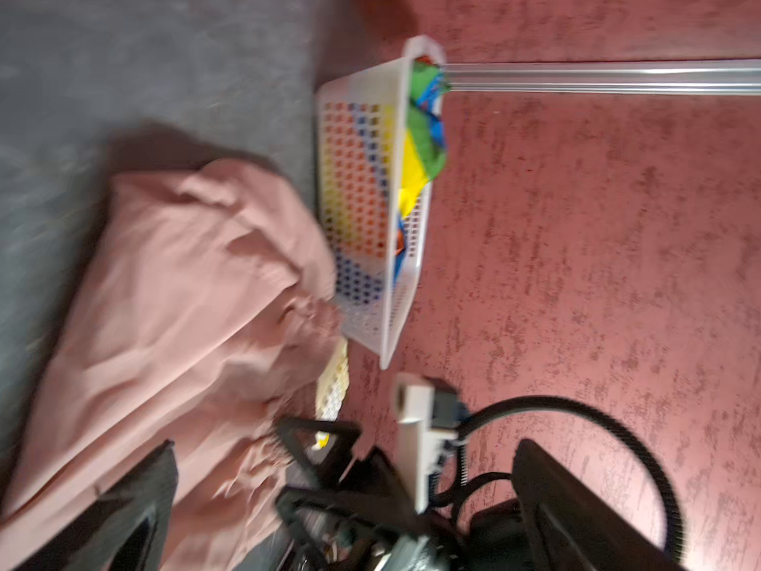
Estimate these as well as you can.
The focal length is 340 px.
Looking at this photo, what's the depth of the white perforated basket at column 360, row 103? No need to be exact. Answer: 0.33 m
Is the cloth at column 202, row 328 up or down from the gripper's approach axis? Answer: down
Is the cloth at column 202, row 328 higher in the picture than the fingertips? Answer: yes
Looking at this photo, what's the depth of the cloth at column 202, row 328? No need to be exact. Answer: 0.20 m
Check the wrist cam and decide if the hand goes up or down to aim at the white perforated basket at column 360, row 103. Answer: up
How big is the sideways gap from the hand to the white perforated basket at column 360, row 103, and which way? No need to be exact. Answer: 0.02 m right
